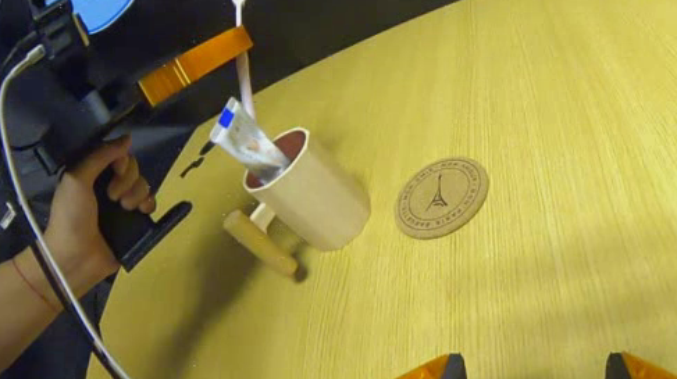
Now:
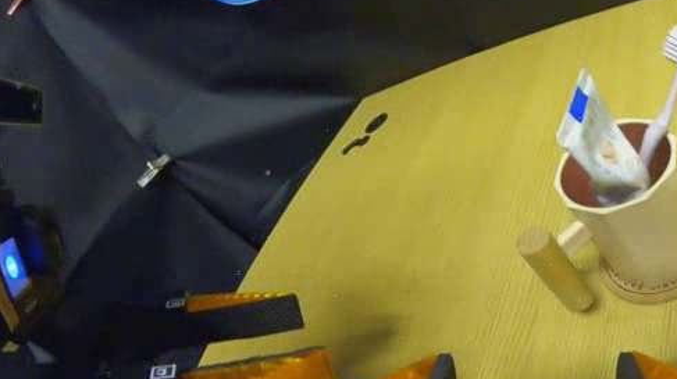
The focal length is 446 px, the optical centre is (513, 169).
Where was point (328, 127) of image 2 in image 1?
[169, 154]
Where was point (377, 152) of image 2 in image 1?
[209, 171]
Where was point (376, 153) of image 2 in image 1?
[208, 173]
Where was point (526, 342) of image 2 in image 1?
[347, 295]
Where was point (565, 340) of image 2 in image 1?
[378, 286]
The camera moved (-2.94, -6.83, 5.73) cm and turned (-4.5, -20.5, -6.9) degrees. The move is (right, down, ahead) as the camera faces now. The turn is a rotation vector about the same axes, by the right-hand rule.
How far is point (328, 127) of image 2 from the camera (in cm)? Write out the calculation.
In image 1: (169, 154)
Lens distortion: too large to triangulate
Estimated depth: about 90.0 cm
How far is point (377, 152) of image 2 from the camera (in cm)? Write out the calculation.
In image 1: (209, 171)
Lens distortion: too large to triangulate
Estimated depth: about 70.4 cm
